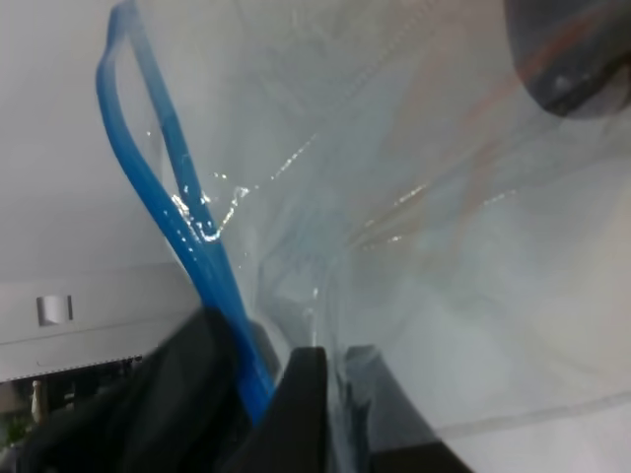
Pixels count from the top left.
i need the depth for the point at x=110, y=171 ~940 mm
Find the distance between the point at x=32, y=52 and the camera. ~799 mm
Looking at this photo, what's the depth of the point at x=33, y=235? ~957 mm
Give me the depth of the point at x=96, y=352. ~1794 mm
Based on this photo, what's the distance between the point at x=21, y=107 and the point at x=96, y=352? ~1119 mm
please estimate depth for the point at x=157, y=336 ~1850 mm
